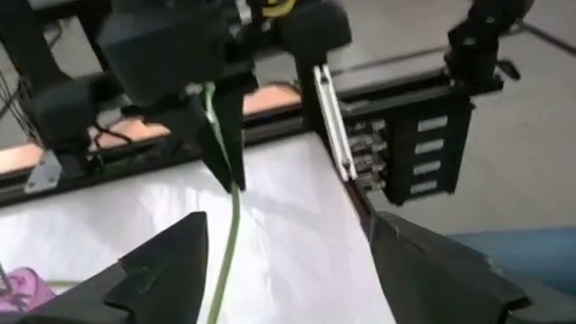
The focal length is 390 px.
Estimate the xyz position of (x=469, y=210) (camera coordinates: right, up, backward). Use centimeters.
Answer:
(63.4, -17.1, -142.9)

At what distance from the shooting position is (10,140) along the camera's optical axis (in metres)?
2.362

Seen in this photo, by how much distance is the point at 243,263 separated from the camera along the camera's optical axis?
421 mm

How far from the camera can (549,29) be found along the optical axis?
235.3 centimetres

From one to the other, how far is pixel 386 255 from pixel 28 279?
38.2 cm

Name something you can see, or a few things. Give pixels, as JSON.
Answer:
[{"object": "stem", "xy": [231, 240]}]

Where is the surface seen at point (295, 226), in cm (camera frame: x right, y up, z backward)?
(0.7, -7.4, -45.1)

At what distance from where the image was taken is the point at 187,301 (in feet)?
0.273

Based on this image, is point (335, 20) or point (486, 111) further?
point (486, 111)

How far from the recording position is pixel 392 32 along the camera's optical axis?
2.629 meters

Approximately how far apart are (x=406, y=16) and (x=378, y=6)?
0.300m

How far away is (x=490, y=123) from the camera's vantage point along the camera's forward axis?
5.893 feet

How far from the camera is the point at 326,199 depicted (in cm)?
47.6

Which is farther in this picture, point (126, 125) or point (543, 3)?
point (543, 3)

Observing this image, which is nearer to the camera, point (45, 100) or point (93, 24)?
point (45, 100)

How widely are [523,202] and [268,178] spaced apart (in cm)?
124.3

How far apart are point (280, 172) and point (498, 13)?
33.8 cm

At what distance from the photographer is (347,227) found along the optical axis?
1.437ft
